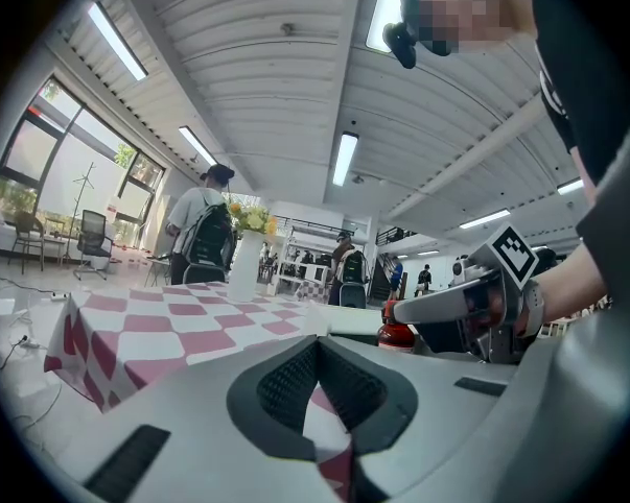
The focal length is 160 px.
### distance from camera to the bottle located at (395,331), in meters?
roughly 0.147 meters

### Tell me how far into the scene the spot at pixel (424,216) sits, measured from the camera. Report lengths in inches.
roughly 148.1 inches

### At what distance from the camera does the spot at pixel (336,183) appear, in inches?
roughly 108.0 inches

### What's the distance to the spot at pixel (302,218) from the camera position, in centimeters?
roughly 490.3 centimeters

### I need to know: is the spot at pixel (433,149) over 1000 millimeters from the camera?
yep

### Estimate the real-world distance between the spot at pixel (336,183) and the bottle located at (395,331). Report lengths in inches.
roughly 115.8 inches

